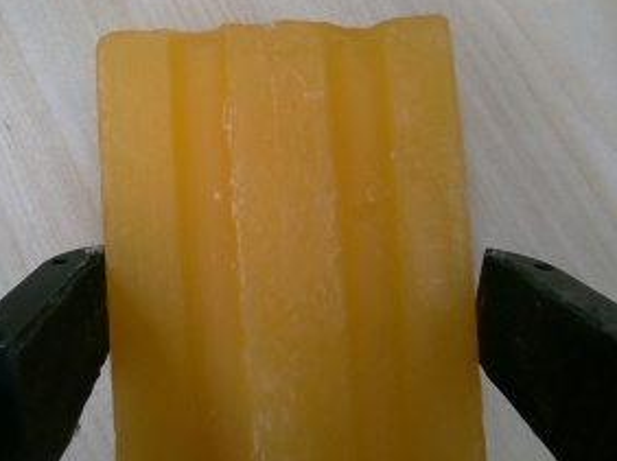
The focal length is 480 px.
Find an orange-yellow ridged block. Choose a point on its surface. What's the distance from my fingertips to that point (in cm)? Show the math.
Where the fingertips would meet: at (281, 272), depth ≈ 11.2 cm
Orange-yellow ridged block: at (292, 274), depth ≈ 7.7 cm
Ahead = object depth - fingertip depth = 7.7 - 11.2 = -3.5 cm
Right of the fingertips ≈ -0.1 cm
Down from the fingertips ≈ -0.2 cm
Distance = √(ahead² + right² + down²) = √((-3.5)² + (-0.1)² + (-0.2)²) = 3.5 cm
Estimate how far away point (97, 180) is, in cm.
12.1
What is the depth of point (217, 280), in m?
0.08
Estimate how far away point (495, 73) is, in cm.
12.4
